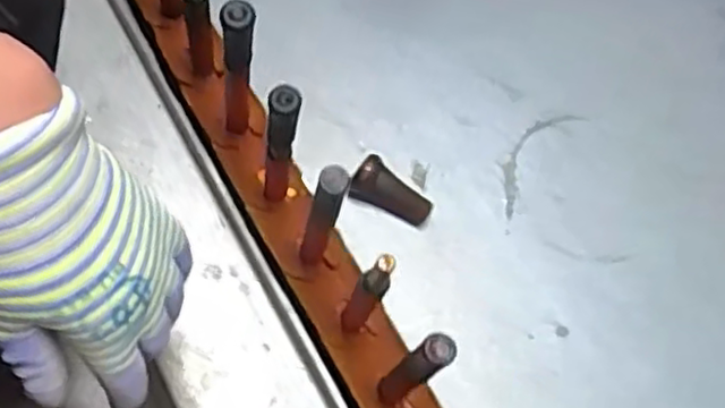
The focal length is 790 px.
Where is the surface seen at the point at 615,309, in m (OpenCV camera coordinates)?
(0.165, 0.071, 0.562)

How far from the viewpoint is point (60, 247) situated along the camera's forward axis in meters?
0.31

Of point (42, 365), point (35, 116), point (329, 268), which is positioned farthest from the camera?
point (329, 268)

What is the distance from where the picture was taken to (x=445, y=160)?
0.59m

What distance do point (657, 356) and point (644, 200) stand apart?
0.11 m

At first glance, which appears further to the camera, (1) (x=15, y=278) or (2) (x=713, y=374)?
(2) (x=713, y=374)

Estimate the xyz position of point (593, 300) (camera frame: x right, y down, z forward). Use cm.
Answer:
(15.2, 6.5, 56.4)

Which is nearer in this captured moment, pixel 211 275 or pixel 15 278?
pixel 15 278

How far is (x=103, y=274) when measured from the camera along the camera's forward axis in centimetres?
32.4

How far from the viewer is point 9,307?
314 millimetres

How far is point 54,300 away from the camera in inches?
12.42

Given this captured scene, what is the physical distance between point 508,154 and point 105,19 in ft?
1.06

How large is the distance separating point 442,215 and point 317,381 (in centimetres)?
14.6

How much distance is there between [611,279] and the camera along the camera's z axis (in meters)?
0.57

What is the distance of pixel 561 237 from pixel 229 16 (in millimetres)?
293

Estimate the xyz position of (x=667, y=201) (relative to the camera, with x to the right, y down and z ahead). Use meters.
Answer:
(0.212, -0.002, 0.604)

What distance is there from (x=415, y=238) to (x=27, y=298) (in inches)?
12.05

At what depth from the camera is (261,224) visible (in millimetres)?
528

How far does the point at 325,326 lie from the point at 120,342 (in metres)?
0.18

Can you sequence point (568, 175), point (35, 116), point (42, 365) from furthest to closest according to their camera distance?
point (568, 175), point (42, 365), point (35, 116)

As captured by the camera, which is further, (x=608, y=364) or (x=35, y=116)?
(x=608, y=364)

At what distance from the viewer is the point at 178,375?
501 mm

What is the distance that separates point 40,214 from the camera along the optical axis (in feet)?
0.97
